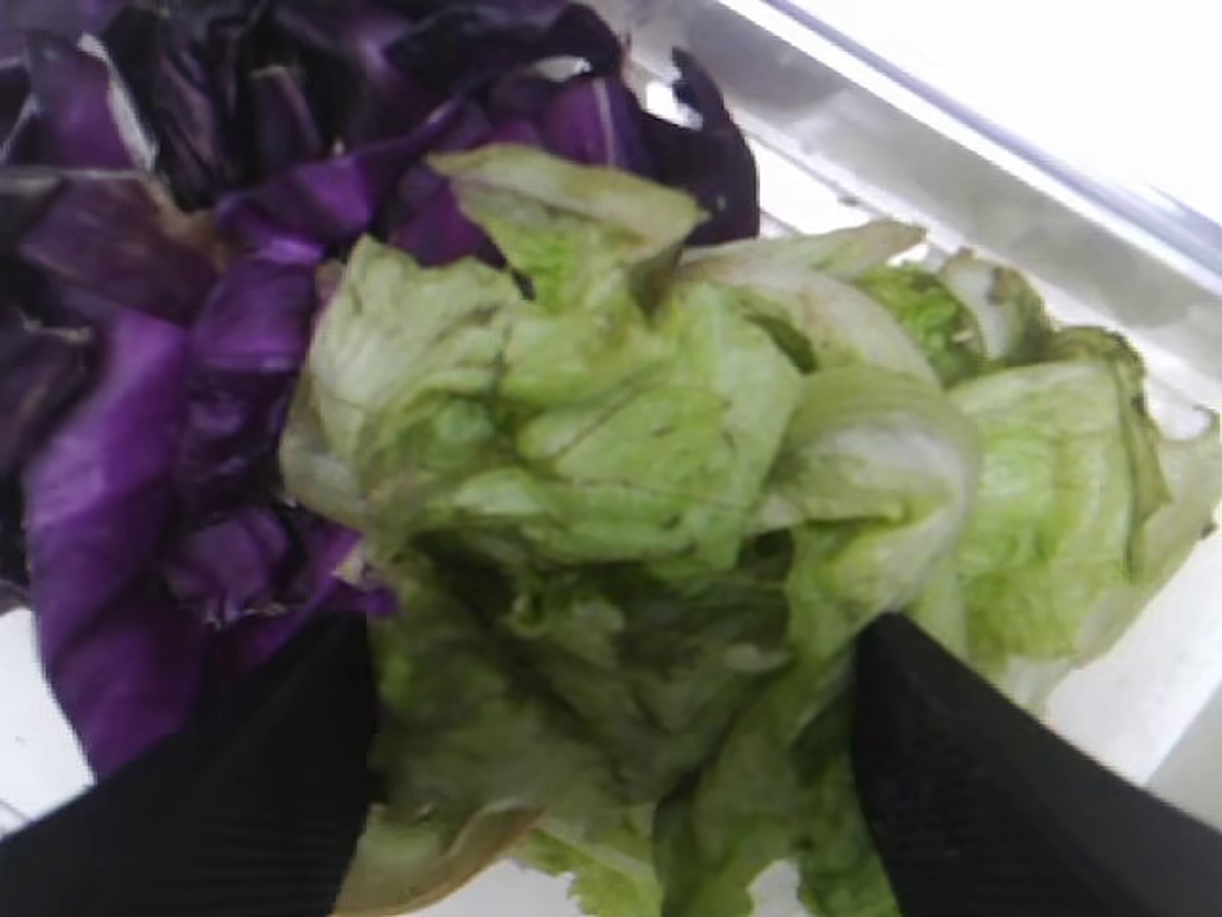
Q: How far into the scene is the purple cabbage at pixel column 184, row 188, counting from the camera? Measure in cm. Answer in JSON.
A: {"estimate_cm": 11.9}
